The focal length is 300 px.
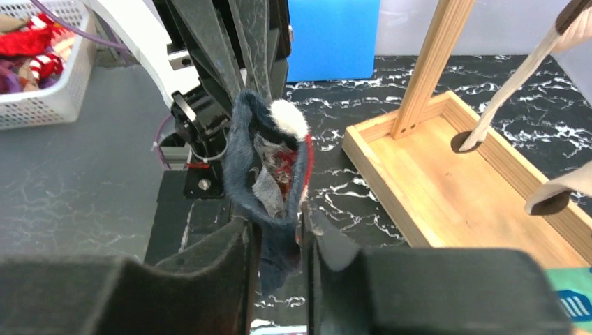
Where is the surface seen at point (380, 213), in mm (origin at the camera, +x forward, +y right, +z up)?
(492, 137, -69)

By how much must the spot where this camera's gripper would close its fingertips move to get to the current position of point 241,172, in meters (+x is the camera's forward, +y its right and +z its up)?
(-0.026, -0.014, 0.017)

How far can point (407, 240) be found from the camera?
1.518 feet

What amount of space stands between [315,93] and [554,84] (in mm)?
535

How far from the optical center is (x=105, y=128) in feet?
1.94

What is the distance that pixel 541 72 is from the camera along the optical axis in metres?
0.69

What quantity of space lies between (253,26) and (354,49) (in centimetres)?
55.2

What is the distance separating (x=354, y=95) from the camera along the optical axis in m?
0.65

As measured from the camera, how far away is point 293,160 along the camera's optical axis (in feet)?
0.44

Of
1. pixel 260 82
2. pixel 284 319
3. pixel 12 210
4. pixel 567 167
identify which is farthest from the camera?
pixel 567 167

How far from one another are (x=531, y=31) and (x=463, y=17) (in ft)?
1.60

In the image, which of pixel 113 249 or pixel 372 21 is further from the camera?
pixel 372 21

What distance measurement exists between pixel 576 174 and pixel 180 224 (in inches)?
19.61

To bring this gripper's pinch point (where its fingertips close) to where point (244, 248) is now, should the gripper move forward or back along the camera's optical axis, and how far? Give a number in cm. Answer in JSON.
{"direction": "back", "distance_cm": 4.9}

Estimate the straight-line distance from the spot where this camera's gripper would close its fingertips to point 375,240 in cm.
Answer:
35.4

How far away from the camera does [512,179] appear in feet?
1.66

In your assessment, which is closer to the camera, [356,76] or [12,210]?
[12,210]

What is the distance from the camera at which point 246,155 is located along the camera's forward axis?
0.408 ft

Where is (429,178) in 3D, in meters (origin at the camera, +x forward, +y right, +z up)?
(0.521, 0.230, -0.013)

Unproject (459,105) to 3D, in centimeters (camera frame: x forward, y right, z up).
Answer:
(55.8, 30.1, 12.0)

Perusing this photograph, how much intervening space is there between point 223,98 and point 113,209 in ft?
1.38

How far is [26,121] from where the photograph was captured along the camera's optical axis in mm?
568

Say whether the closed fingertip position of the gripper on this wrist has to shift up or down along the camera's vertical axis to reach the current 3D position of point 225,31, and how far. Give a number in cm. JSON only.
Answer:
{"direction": "up", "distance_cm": 8.2}

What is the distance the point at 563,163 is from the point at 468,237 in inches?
10.52

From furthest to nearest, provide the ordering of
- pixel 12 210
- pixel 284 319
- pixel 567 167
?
pixel 567 167, pixel 12 210, pixel 284 319

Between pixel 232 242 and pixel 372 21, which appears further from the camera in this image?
pixel 372 21

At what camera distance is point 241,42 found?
14.0 cm
